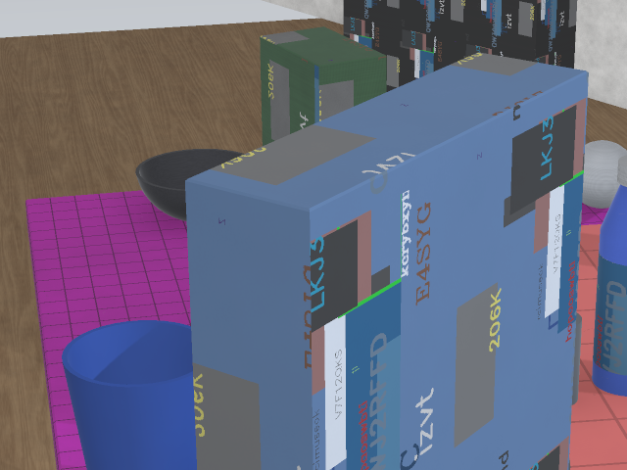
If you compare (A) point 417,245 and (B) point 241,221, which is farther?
(A) point 417,245

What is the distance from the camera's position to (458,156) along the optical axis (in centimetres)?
61.3

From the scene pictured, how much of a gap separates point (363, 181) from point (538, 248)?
140 millimetres

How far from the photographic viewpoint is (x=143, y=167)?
4.635 feet

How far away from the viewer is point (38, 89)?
4956 millimetres

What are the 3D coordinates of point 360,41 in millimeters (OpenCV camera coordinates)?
(38, -159, 1390)

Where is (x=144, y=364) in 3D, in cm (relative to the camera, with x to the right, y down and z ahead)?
(-9.9, 7.6, 98.6)

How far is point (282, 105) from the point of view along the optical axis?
4.250 feet

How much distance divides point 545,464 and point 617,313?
35.5 centimetres

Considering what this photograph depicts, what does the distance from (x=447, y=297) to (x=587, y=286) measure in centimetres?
64.5

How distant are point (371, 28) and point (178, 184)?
21.4 centimetres

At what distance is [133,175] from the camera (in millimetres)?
4245

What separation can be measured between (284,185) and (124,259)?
77.0 cm

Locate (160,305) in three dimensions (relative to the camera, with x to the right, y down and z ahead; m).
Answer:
(-0.113, 0.051, 1.238)

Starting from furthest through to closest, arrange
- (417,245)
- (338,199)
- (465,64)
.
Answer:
1. (465,64)
2. (417,245)
3. (338,199)

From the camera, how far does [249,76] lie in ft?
16.581

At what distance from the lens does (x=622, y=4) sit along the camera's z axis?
182.39 inches

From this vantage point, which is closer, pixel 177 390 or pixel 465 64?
pixel 465 64

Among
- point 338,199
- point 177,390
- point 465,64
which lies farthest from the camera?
point 177,390

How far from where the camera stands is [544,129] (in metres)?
0.664

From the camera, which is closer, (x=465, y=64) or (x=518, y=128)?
(x=518, y=128)

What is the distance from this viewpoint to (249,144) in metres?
4.465

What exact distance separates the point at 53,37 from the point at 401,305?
5.022 m
